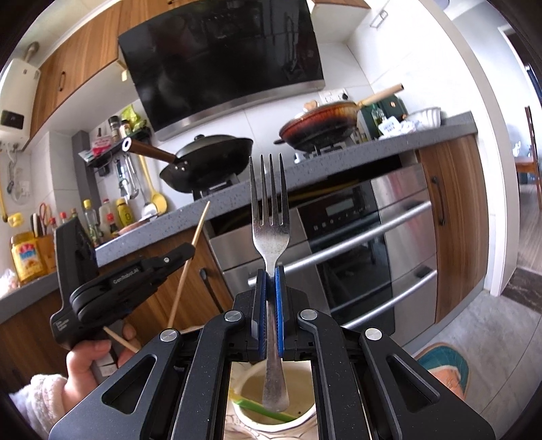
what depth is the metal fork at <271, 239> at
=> 14 cm
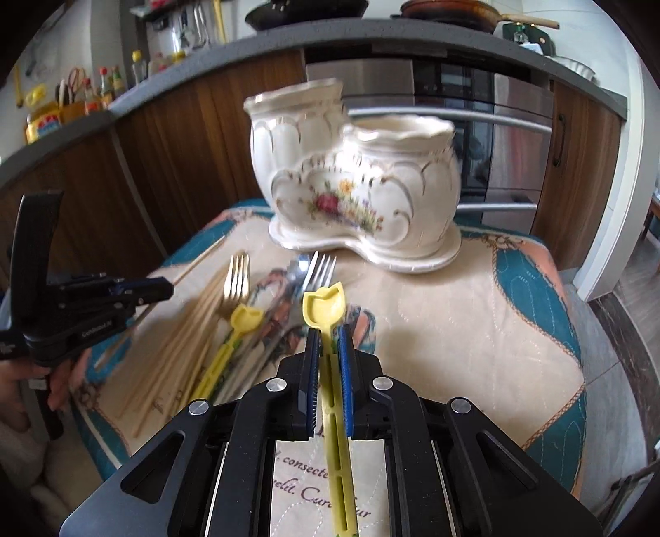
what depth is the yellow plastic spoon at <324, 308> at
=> 13 cm
